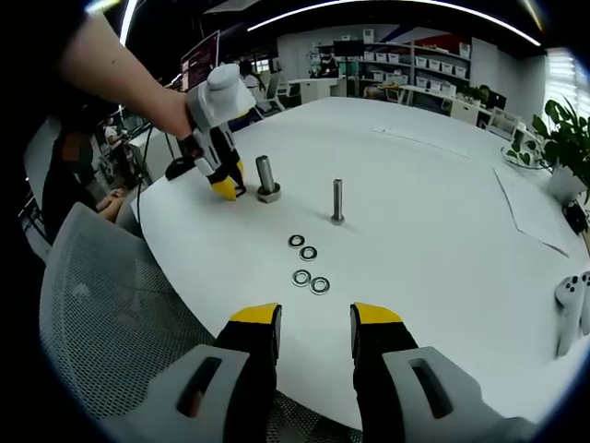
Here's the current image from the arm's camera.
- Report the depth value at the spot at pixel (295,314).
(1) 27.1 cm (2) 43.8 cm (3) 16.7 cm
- 3
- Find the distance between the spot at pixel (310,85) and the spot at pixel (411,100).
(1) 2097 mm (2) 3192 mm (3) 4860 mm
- 1
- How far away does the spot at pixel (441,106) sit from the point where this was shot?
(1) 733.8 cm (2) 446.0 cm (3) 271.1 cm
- 3
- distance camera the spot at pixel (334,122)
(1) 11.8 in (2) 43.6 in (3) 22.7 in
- 3
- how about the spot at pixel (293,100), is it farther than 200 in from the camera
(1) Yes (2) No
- 2
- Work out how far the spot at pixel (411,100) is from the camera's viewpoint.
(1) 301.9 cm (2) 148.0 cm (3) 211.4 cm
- 1
